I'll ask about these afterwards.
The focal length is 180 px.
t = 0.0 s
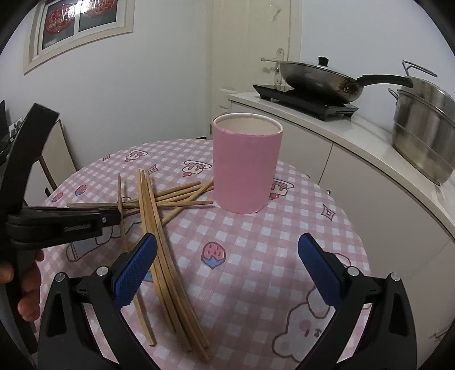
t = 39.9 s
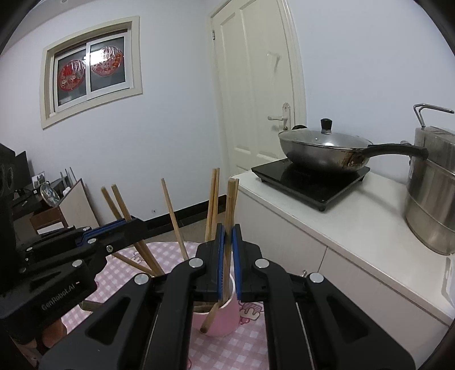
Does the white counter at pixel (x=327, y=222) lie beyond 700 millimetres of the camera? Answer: no
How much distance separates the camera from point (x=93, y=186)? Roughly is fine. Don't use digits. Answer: one thousand two hundred thirty-two millimetres
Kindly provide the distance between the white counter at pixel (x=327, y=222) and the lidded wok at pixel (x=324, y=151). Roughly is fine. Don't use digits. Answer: one hundred sixty-nine millimetres
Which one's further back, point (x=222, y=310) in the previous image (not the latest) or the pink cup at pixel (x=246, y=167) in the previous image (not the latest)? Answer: the pink cup at pixel (x=246, y=167) in the previous image (not the latest)
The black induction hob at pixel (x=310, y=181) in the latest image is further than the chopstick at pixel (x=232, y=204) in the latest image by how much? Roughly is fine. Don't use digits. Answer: three hundred nineteen millimetres
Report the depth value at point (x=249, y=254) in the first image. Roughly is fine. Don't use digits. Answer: one hundred seventy-eight millimetres
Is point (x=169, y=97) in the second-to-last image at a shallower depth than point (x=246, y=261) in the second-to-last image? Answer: no
